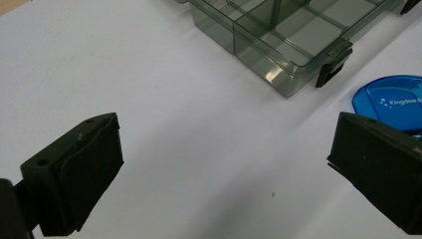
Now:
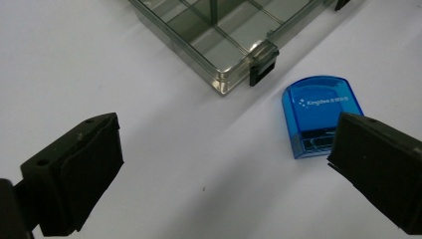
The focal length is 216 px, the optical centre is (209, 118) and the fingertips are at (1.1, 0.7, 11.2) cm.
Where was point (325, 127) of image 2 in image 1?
[416, 129]
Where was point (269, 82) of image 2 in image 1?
[335, 84]
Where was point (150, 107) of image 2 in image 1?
[208, 107]
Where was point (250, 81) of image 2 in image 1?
[317, 81]
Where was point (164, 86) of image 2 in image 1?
[223, 87]
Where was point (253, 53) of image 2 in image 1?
[327, 49]
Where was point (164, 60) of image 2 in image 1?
[222, 62]
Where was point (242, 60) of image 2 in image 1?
[316, 56]
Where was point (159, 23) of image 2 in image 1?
[224, 21]
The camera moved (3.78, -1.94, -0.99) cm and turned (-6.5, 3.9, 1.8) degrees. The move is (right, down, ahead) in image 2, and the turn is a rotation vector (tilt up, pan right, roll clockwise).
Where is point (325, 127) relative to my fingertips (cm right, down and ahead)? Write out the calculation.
Match in image 1: (416, 129)
Lens distortion: small
Without the rotation = (416, 129) rotated by (6.5, -3.9, -1.8) degrees = (390, 99)
Shift in x = 390 - 325 = 65 px
Pixels from centre = 390 - 209 = 181 px
Depth = (focal length · move right - pixels from centre · move ahead) / shift = (216 · 3.78 - 181 · (-0.99)) / 65 = (816.48 - (-179.19)) / 65 = 995.67 / 65 = 15.3 cm
Right of the camera = (x - centre x) · depth / focal length = (325 - 209) · 15.3 / 216 = 8.2 cm
Down from the camera = (y - centre y) · depth / focal length = (127 - 118) · 15.3 / 216 = 0.6 cm
Offset = (right, down, depth) - fingertips = (8.2, 0.6, 15.3) - (1.1, 0.7, 11.2) = (7.1, -0.1, 4.1) cm
Between the fingers? no
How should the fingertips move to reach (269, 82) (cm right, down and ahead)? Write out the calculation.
Match in image 1: (335, 84)
Lens distortion: small
Without the rotation = (335, 84) rotated by (6.5, -3.9, -1.8) degrees = (317, 56)
Shift in x = 317 - 269 = 48 px
Pixels from centre = 317 - 209 = 108 px
Depth = (focal length · move right - pixels from centre · move ahead) / shift = (216 · 3.78 - 108 · (-0.99)) / 48 = (816.48 - (-106.92)) / 48 = 923.4 / 48 = 19.2 cm
Right of the camera = (x - centre x) · depth / focal length = (269 - 209) · 19.2 / 216 = 5.3 cm
Down from the camera = (y - centre y) · depth / focal length = (82 - 118) · 19.2 / 216 = -3.2 cm
Offset = (right, down, depth) - fingertips = (5.3, -3.2, 19.2) - (1.1, 0.7, 11.2) = (4.2, -3.9, 8.0) cm
Between the fingers? no
